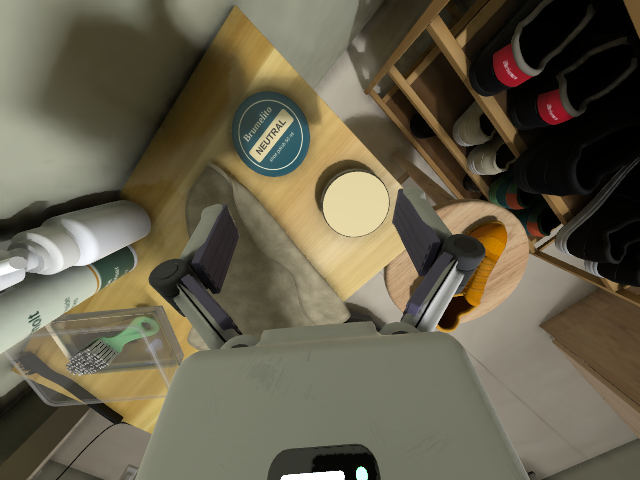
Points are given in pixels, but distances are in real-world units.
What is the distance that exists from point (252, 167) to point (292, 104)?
72 millimetres

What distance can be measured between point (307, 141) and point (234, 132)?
0.072 m

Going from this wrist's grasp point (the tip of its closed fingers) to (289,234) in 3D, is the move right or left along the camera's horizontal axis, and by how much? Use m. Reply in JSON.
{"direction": "left", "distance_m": 0.033}

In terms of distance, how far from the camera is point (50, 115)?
0.462ft

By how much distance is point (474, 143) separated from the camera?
1.691 ft

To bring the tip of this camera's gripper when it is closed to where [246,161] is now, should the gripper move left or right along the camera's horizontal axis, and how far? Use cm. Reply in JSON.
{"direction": "left", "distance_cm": 7.2}

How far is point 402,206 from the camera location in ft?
0.398

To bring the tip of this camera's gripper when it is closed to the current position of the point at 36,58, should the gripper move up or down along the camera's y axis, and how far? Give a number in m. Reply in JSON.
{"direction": "up", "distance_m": 0.077}

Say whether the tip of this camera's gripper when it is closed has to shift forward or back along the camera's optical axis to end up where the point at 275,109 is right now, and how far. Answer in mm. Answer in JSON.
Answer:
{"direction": "forward", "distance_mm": 79}

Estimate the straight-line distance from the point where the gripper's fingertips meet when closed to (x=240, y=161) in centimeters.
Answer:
15.0

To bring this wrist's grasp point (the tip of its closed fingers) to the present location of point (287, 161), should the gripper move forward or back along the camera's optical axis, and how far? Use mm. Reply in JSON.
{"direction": "forward", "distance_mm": 96}

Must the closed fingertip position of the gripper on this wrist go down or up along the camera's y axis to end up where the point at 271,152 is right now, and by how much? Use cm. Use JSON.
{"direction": "up", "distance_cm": 7.2}

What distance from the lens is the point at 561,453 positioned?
1489mm

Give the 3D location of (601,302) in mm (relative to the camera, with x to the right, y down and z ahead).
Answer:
(1225, 272, 979)

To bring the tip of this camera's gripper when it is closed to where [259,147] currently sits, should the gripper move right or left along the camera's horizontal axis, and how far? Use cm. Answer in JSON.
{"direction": "left", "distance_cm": 5.7}

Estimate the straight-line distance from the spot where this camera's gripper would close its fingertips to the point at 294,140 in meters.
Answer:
0.124

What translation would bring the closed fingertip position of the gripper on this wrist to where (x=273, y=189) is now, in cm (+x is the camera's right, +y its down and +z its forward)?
(-4.9, -4.0, 11.7)

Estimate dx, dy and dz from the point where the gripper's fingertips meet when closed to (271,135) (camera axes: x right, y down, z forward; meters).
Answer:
(-0.044, -0.087, 0.087)

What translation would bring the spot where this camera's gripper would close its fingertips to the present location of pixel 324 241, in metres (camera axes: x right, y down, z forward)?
(0.009, 0.018, 0.141)

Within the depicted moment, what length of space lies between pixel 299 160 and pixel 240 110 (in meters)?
0.071
